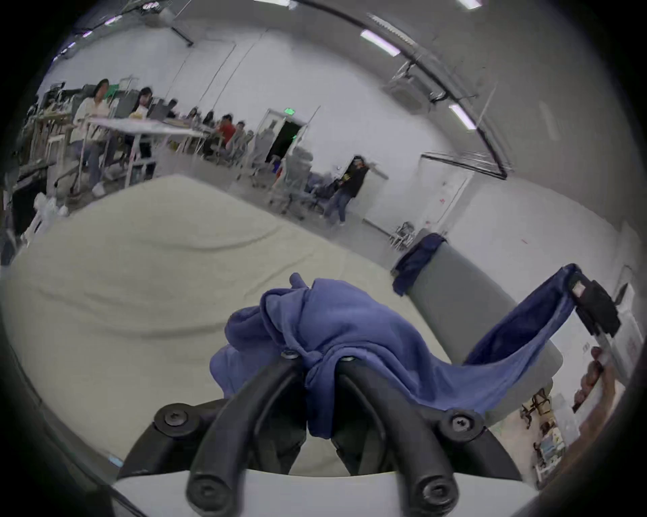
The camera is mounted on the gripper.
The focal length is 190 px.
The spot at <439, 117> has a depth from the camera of 5.079 m.
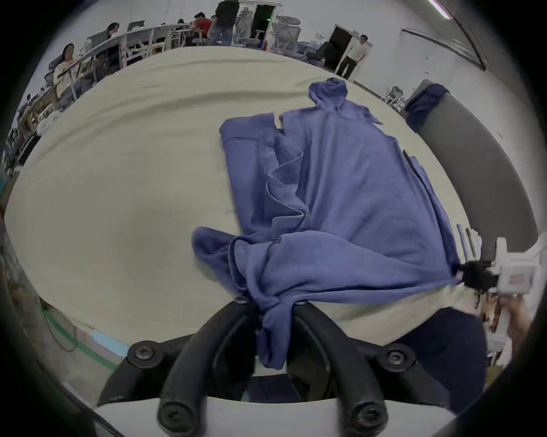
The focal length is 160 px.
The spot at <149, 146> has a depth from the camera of 0.145 m.
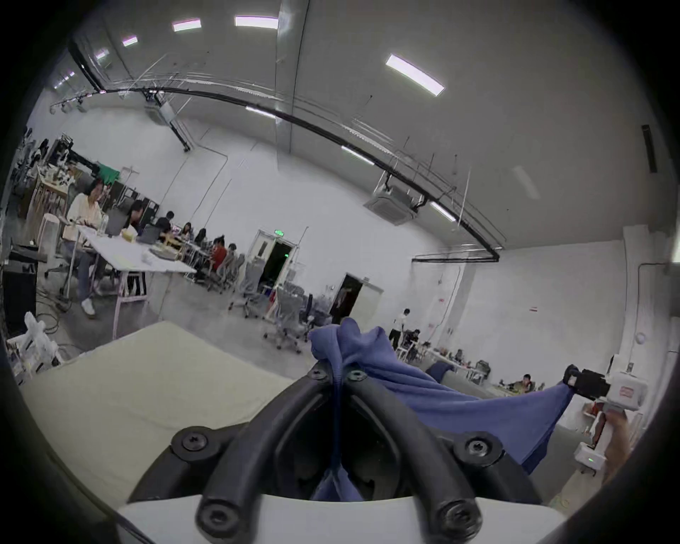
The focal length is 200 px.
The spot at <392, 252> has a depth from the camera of 7.924 m.
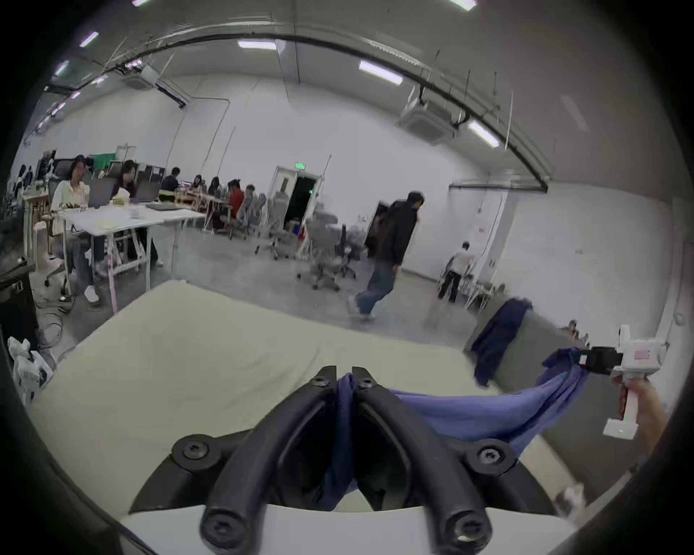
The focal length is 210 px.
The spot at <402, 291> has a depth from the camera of 4.622 m.
